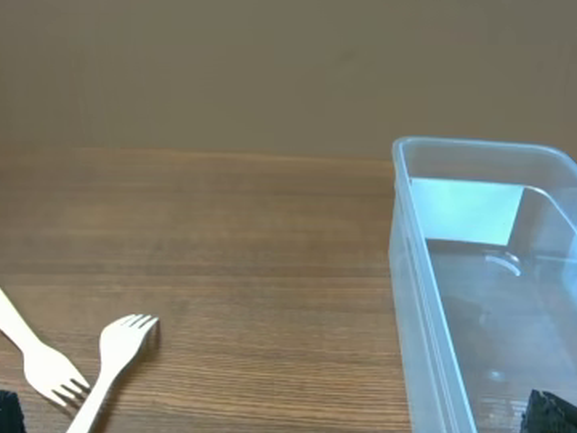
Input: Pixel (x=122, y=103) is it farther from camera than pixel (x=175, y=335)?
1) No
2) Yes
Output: 2)
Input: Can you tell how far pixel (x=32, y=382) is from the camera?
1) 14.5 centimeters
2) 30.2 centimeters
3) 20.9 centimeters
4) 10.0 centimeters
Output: 2)
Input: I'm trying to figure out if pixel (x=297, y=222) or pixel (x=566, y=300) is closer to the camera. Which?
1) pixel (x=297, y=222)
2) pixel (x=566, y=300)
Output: 2)
